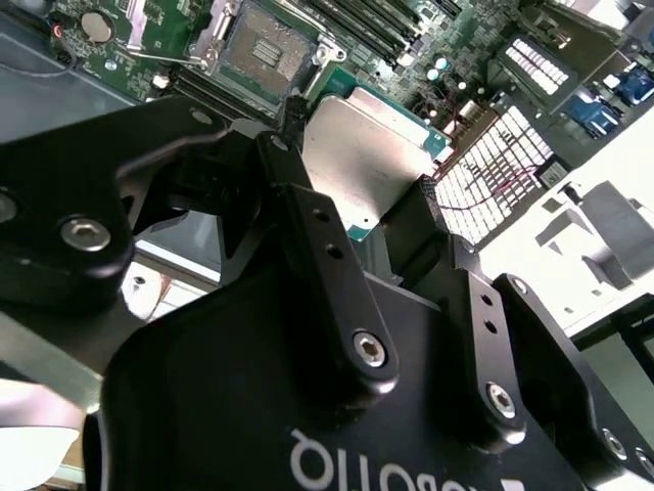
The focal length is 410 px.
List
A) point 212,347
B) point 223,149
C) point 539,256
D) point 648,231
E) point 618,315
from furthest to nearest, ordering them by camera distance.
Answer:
point 618,315, point 539,256, point 648,231, point 223,149, point 212,347

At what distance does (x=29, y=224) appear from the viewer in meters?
0.06

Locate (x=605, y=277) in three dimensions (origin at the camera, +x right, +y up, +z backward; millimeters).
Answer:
(304, -36, -435)

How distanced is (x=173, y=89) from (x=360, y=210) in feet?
0.78

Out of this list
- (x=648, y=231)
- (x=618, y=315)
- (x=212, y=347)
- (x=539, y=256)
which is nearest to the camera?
(x=212, y=347)

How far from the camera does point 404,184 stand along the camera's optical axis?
157 mm

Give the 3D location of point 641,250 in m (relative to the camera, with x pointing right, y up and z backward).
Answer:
(0.224, -0.004, -0.283)

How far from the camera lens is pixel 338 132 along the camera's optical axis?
143 millimetres

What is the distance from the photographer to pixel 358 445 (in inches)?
2.49

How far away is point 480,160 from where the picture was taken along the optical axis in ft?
0.97

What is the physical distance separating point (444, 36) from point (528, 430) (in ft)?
0.95

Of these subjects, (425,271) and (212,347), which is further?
(425,271)

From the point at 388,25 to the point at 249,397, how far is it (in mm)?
294

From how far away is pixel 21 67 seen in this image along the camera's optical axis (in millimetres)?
309

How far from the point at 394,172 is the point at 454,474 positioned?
0.11 meters

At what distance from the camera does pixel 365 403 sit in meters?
0.07

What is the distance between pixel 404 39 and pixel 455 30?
0.129ft

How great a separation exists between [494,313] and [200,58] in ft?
0.95

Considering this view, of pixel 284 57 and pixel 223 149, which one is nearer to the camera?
pixel 223 149

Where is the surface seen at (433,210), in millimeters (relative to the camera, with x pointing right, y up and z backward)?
(39, 12, -144)

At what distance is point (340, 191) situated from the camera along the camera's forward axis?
15.5 cm

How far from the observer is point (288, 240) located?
3.39 inches

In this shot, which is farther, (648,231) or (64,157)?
(648,231)
